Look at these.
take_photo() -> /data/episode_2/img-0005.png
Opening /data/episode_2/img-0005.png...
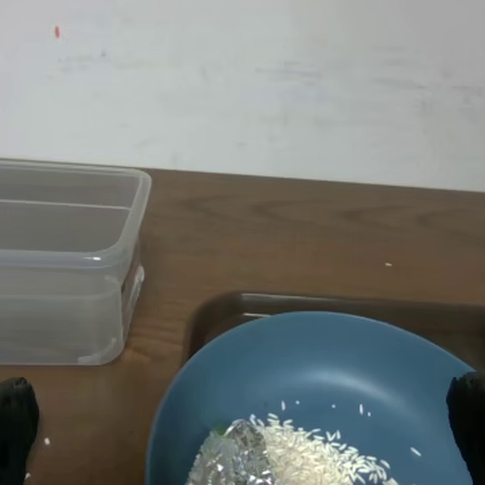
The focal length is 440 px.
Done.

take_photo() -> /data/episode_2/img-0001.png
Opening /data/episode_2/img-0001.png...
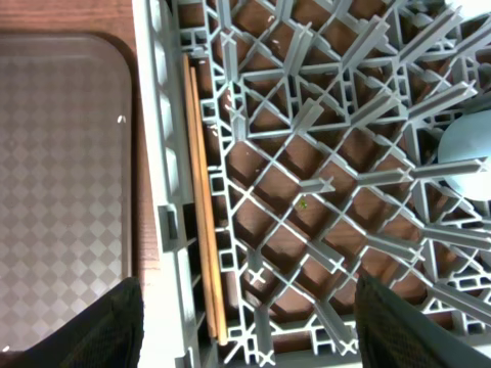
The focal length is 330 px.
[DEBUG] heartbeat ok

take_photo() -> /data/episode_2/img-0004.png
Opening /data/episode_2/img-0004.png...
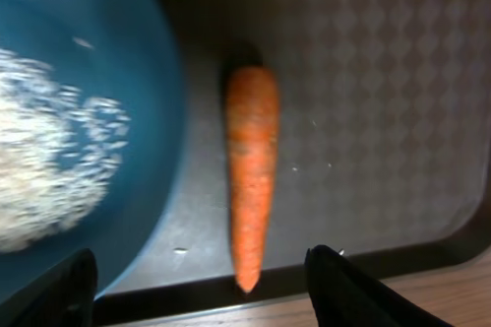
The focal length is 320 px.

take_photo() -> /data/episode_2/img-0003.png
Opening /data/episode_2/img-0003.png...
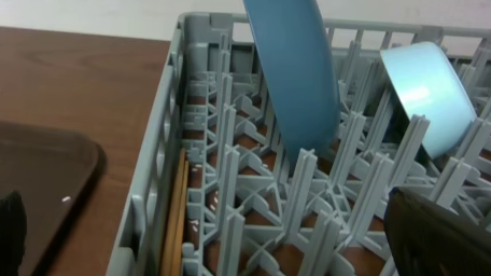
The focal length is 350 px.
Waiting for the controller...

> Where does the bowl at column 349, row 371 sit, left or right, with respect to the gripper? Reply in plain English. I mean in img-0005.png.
The bowl at column 349, row 371? right.
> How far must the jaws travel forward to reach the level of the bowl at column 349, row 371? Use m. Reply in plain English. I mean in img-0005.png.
0.158 m or so.
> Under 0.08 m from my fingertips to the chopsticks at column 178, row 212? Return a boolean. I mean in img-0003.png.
False
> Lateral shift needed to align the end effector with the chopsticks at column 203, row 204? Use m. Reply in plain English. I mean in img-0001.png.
About 0.041 m left, I think.
